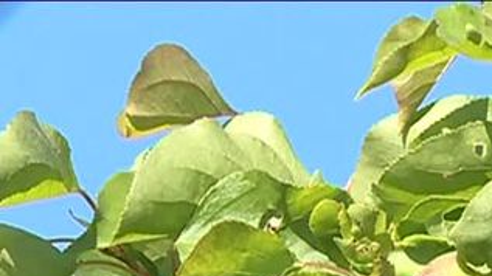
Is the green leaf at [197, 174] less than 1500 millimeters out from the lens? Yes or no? yes
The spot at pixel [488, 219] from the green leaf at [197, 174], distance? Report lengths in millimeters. Straight line: 106 millimeters.
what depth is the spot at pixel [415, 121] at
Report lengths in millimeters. Around 804 millimeters.
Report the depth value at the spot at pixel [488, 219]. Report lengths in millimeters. About 741 millimeters.
